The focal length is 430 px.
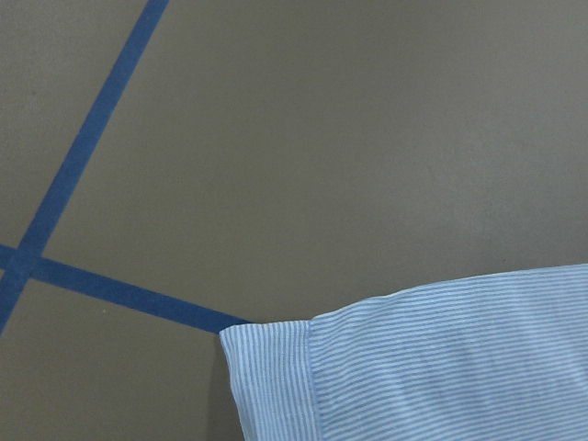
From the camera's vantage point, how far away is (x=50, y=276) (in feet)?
0.60

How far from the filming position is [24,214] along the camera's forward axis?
18.9cm

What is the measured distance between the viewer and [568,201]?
277mm

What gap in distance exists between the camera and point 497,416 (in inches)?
8.46

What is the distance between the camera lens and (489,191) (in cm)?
26.2

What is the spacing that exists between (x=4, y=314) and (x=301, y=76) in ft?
0.62

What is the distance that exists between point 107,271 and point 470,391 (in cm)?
18.5

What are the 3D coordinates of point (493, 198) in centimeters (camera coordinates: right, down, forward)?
(12.2, -1.5, 26.1)

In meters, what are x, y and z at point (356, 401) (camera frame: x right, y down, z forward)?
(0.029, 0.081, 0.195)

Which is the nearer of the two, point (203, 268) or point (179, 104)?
point (203, 268)

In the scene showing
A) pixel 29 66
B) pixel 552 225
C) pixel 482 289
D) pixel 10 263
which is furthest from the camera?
pixel 552 225

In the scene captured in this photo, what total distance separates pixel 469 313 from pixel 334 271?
7.7 centimetres

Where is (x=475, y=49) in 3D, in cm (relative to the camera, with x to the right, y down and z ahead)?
(12.6, -12.1, 29.7)

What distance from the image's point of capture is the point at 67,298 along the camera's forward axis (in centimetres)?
18.3

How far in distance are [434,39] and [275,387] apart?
0.24 m

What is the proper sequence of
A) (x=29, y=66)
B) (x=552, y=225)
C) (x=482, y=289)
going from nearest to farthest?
(x=29, y=66) → (x=482, y=289) → (x=552, y=225)

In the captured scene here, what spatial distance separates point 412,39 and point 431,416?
0.754 feet

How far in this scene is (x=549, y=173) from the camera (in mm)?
280

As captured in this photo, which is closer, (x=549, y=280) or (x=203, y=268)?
(x=203, y=268)

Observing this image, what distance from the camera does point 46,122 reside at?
8.00 inches

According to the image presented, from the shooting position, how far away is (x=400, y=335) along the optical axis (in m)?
0.21

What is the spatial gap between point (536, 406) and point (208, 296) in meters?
0.18

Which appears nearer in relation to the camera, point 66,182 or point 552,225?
point 66,182
